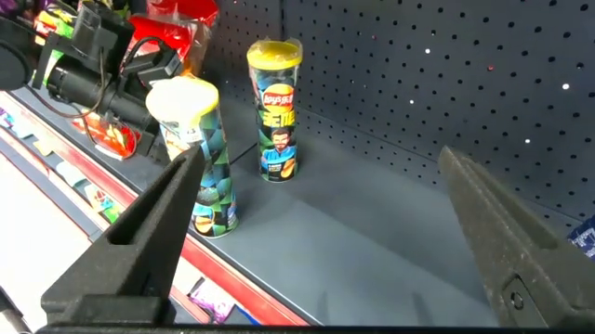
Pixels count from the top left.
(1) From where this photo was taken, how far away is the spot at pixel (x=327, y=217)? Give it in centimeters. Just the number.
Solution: 45.0
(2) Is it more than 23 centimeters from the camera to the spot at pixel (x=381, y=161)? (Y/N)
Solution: Y.
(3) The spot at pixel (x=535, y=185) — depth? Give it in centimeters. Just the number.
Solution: 40.3
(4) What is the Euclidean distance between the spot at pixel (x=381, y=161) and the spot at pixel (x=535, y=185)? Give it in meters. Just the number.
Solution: 0.212
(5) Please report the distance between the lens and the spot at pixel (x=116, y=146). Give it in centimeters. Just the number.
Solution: 54.3
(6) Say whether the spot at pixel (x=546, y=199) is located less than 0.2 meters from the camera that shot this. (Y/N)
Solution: N.
